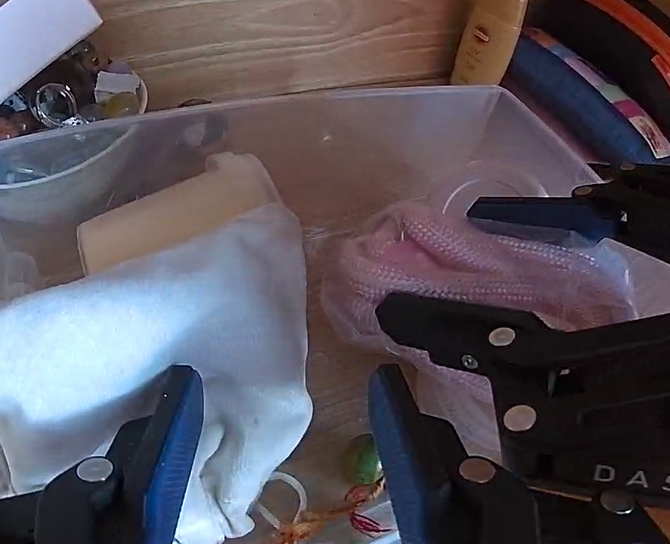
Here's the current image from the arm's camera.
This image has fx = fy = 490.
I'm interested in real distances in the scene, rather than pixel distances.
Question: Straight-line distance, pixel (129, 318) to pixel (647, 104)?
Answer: roughly 0.380 m

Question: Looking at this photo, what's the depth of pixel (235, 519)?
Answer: roughly 0.121 m

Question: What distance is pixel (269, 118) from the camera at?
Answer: roughly 0.182 m

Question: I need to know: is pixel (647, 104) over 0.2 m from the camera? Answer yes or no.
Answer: yes

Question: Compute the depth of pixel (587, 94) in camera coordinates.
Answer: roughly 0.301 m

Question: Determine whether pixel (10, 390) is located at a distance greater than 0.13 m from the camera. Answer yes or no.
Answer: no

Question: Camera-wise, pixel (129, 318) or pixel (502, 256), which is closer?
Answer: pixel (129, 318)

